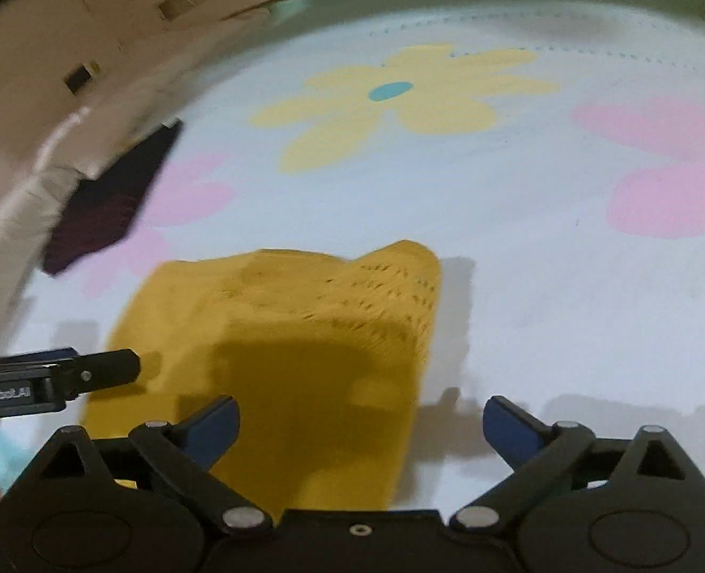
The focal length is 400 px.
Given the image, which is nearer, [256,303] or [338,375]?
[338,375]

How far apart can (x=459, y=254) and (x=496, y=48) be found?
1.044 ft

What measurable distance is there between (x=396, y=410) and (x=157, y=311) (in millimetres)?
195

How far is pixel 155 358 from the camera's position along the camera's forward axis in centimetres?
24.8

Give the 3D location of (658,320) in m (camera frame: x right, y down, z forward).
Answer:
(0.163, 0.015, 0.165)

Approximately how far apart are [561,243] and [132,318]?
305mm

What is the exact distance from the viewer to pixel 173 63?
0.689 m

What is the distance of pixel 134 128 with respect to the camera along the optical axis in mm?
616

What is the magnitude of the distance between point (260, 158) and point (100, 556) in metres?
0.385

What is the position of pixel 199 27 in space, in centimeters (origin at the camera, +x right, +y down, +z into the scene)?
(-38.7, -65.9, 79.5)

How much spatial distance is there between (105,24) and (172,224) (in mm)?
909

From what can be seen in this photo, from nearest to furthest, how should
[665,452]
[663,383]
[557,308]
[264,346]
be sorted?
[665,452] → [663,383] → [557,308] → [264,346]

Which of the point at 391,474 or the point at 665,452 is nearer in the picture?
the point at 665,452

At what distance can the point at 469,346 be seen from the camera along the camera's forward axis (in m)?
0.199

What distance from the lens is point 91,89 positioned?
728 millimetres

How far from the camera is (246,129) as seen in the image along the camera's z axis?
0.439 metres

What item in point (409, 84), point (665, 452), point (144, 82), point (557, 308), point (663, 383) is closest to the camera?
point (665, 452)

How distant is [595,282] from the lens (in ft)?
0.630

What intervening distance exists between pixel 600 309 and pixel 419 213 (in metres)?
0.134

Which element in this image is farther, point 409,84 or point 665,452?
point 409,84

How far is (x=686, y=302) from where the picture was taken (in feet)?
0.535

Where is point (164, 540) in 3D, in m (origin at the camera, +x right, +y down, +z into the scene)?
(-0.029, 0.037, 0.046)

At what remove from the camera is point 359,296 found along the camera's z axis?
8.29 inches
